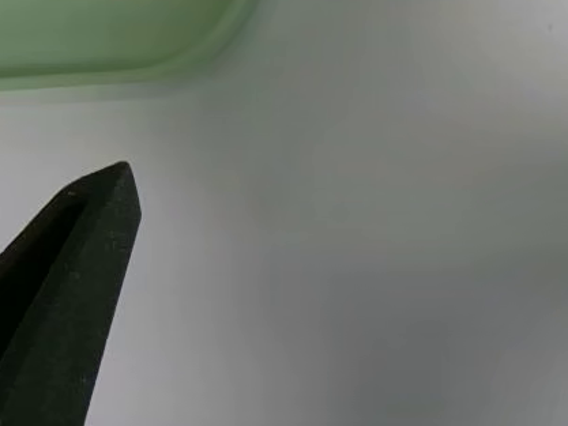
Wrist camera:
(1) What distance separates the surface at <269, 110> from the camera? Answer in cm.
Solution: 22.8 centimetres.
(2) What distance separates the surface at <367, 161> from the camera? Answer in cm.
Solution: 21.9 centimetres.
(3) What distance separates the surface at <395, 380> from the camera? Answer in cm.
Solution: 21.9 centimetres.
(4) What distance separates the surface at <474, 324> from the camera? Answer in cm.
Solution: 21.1 centimetres.
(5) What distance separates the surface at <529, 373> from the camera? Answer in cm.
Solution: 20.7 centimetres.
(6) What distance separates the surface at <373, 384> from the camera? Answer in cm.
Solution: 22.2 centimetres.
